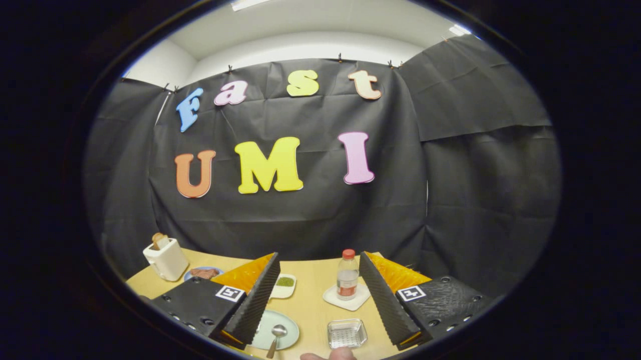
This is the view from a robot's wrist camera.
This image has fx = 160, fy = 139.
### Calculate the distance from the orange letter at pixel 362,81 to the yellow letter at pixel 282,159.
around 31.1 inches

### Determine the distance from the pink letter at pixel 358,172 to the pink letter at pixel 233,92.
around 37.4 inches

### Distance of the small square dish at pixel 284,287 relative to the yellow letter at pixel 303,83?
around 45.9 inches

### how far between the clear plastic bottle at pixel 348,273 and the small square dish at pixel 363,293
around 6.1 inches

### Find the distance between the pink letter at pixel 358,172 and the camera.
around 32.0 inches

